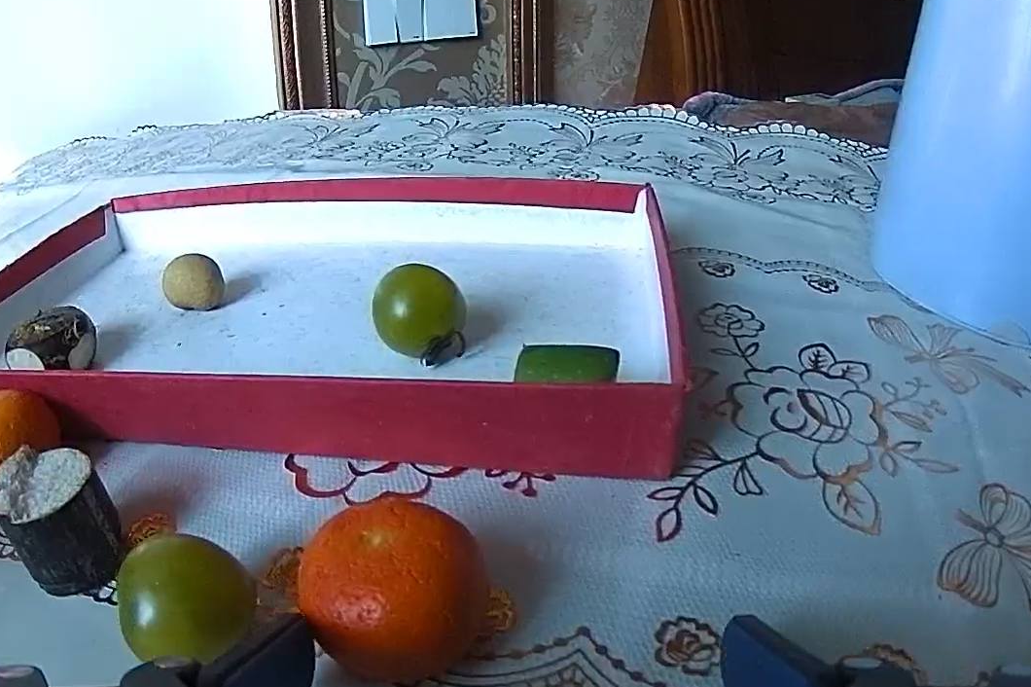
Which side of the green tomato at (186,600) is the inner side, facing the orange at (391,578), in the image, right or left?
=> right
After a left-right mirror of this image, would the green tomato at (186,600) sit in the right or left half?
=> right
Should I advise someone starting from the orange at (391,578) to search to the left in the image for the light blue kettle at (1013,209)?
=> no
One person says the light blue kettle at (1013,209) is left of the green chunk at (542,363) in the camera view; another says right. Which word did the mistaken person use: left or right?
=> left
